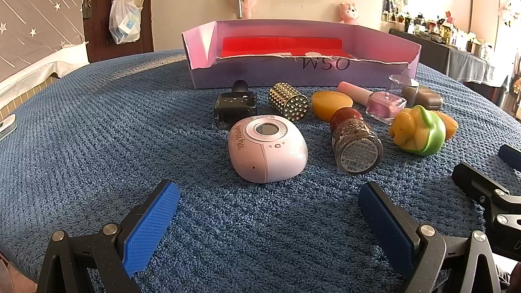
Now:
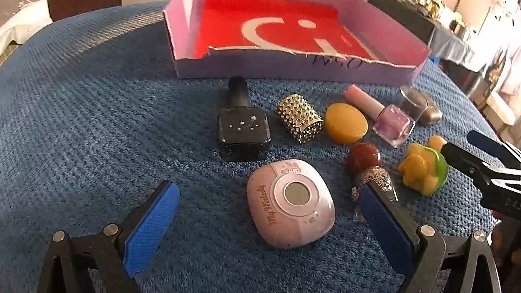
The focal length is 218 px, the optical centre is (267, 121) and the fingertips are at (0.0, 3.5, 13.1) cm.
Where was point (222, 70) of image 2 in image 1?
[229, 77]
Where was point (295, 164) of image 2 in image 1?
[272, 116]
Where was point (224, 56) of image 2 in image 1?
[228, 64]
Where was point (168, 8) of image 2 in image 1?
[186, 33]
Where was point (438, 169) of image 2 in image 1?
[427, 120]
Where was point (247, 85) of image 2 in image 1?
[249, 87]
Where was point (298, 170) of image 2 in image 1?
[272, 118]
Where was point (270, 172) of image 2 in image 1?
[248, 120]
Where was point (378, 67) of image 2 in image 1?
[368, 66]
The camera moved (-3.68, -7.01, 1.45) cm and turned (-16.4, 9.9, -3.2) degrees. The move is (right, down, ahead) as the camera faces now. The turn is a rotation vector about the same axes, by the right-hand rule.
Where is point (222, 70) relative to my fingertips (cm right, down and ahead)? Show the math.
Same point in image 1: (229, 77)
Lens distortion: small
Corrected for the turn = (229, 77) rotated by (16.4, -9.9, 3.2) degrees = (186, -2)
Disparity in y = -2 - 70 = -72 px
Pixels from centre = -2 - 121 = -123 px
Depth = (focal length · move down - pixels from centre · move ahead) / disparity = (218 · (-7.01) - (-123) · 1.45) / (-72) = (-1528.18 - (-178.35)) / (-72) = -1349.83 / (-72) = 18.7 cm
Right of the camera ≈ -4.0 cm
Down from the camera ≈ -4.6 cm
From the fingertips = (right, down, depth) - fingertips = (-4.0, -4.6, 18.7) - (0.0, 3.5, 13.1) = (-4.0, -8.1, 5.6) cm
Between the fingers? no
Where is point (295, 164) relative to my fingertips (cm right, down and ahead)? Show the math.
Same point in image 1: (272, 116)
Lens distortion: small
Corrected for the turn = (272, 116) rotated by (16.4, -9.9, 3.2) degrees = (235, 50)
Disparity in y = 50 - 164 = -114 px
Pixels from centre = 50 - 121 = -71 px
Depth = (focal length · move down - pixels from centre · move ahead) / disparity = (218 · (-7.01) - (-71) · 1.45) / (-114) = (-1528.18 - (-102.95)) / (-114) = -1425.23 / (-114) = 12.5 cm
Right of the camera = (x - centre x) · depth / focal length = (295 - 267) · 12.5 / 218 = 1.6 cm
Down from the camera = (y - centre y) · depth / focal length = (164 - 121) · 12.5 / 218 = 2.5 cm
From the fingertips = (right, down, depth) - fingertips = (1.6, 2.5, 12.5) - (0.0, 3.5, 13.1) = (1.6, -1.0, -0.6) cm
Between the fingers? maybe
